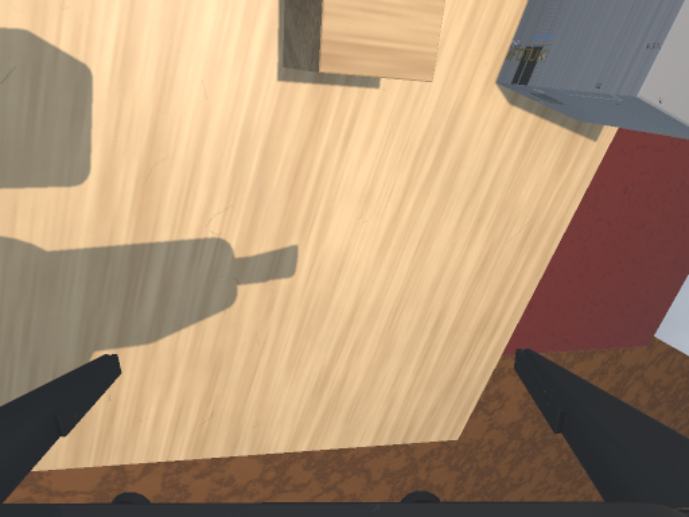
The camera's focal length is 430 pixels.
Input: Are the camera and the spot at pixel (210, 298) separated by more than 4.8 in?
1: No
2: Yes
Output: 2: Yes
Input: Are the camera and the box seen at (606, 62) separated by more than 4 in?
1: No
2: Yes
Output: 2: Yes
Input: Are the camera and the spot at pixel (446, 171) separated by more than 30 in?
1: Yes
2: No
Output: 2: No
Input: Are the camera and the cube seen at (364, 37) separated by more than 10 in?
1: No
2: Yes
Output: 1: No
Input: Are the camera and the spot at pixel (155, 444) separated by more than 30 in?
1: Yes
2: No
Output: 2: No
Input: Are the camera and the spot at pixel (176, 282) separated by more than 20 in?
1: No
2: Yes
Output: 1: No
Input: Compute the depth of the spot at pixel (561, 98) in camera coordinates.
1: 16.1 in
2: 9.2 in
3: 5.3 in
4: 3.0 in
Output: 2: 9.2 in
